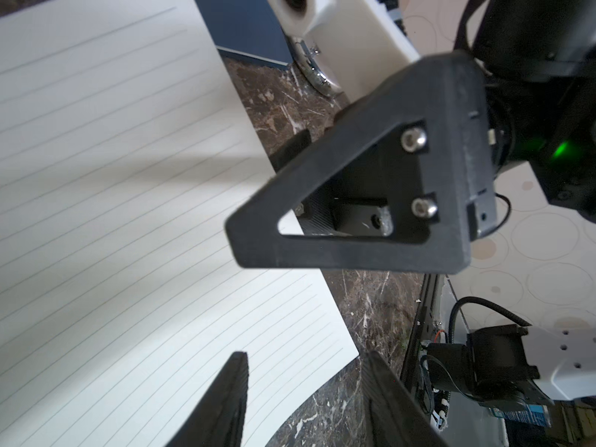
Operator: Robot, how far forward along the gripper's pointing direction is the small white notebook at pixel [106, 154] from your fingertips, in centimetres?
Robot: 8.9 centimetres
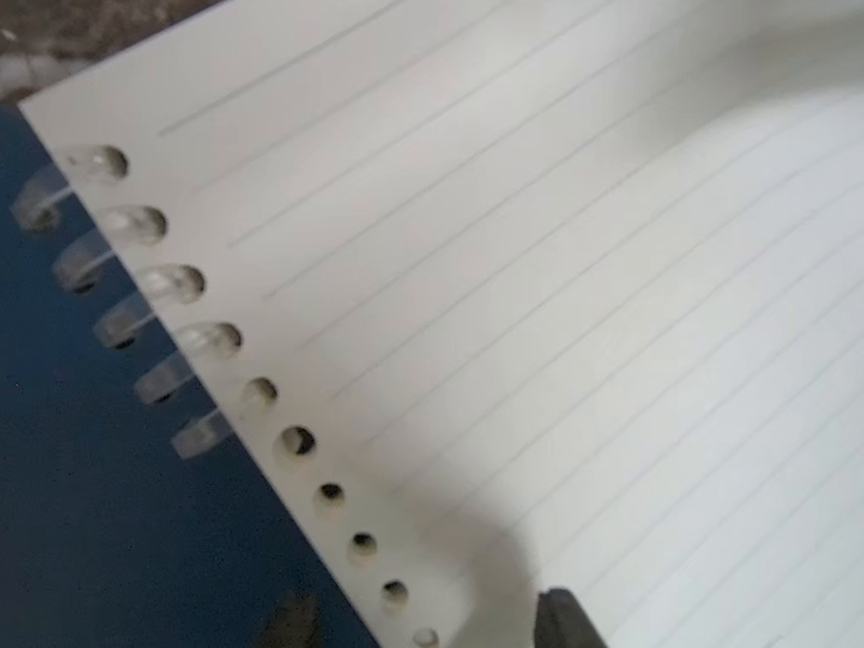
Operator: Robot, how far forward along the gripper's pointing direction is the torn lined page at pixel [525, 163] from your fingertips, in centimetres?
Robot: 3.7 centimetres
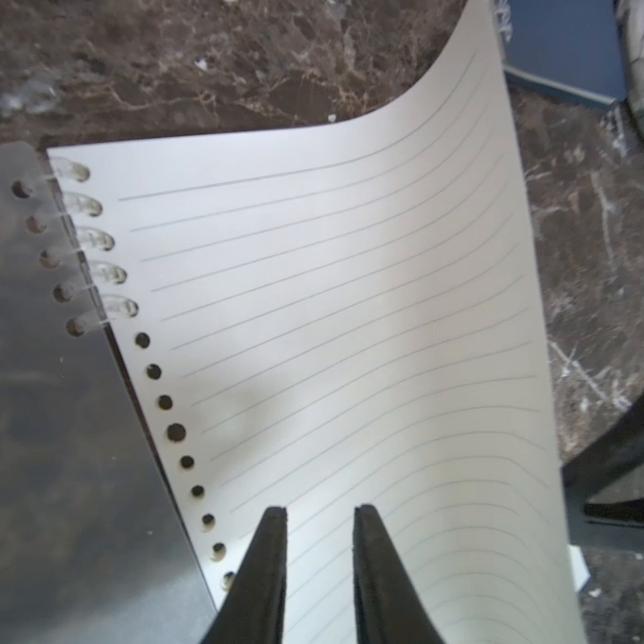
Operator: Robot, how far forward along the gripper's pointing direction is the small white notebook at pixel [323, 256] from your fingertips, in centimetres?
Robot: 8.0 centimetres
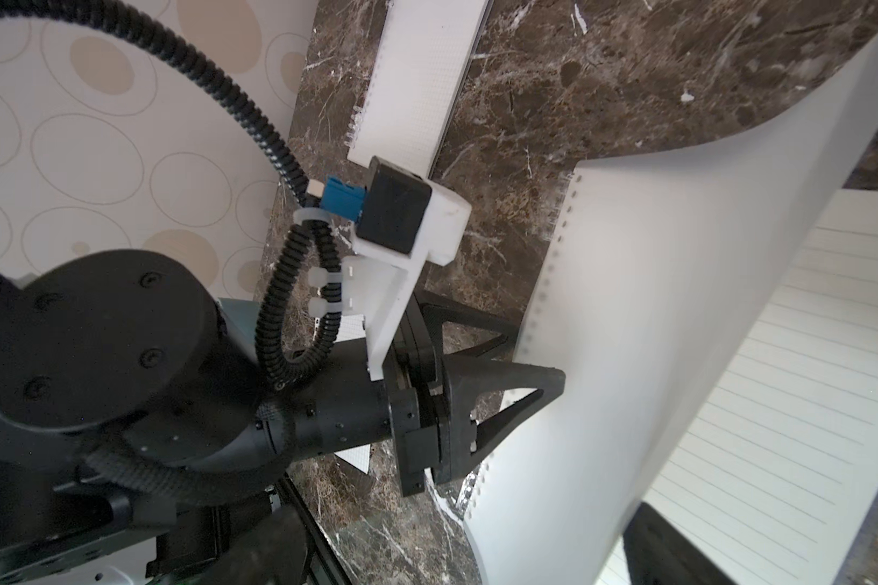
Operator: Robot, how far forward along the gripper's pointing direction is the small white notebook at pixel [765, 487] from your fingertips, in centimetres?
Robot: 6.1 centimetres
